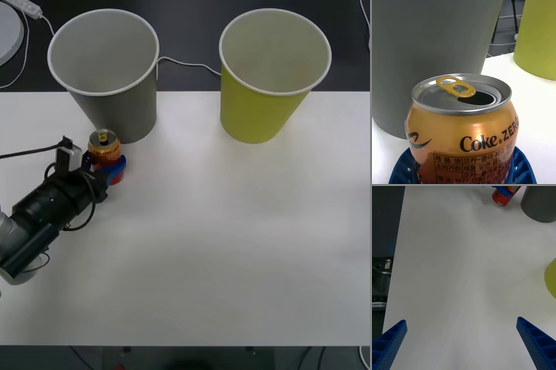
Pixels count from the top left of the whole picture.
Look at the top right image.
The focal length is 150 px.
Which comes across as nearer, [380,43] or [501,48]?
[380,43]

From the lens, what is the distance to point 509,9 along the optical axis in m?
3.534

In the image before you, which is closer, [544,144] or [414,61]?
[414,61]

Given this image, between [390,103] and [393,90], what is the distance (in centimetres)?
2.2

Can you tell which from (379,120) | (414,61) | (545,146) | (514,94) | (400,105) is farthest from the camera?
(514,94)

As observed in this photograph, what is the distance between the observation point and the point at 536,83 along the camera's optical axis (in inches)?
13.13

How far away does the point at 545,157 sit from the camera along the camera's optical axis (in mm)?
199

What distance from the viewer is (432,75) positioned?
0.443 ft

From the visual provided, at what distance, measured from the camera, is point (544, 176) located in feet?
0.588

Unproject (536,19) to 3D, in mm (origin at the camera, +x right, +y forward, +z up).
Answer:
(140, 292, 141)

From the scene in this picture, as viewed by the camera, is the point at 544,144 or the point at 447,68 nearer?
the point at 447,68

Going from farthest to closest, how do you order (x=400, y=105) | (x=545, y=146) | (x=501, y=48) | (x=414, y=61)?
(x=501, y=48), (x=545, y=146), (x=400, y=105), (x=414, y=61)

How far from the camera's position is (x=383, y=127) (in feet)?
0.652

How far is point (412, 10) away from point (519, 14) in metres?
3.584

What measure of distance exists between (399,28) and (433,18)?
0.078 feet

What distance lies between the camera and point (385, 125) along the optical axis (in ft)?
0.635

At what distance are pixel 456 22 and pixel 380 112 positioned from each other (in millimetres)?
134

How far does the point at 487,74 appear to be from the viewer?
0.342 metres

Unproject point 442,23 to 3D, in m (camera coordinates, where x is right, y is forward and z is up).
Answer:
(-0.015, 0.107, 0.048)

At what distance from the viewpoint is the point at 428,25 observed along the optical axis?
0.341 feet

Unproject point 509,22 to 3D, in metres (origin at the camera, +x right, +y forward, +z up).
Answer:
(0.993, 3.282, 1.499)

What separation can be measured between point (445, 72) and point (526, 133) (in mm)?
163

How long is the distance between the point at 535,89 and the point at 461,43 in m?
0.243
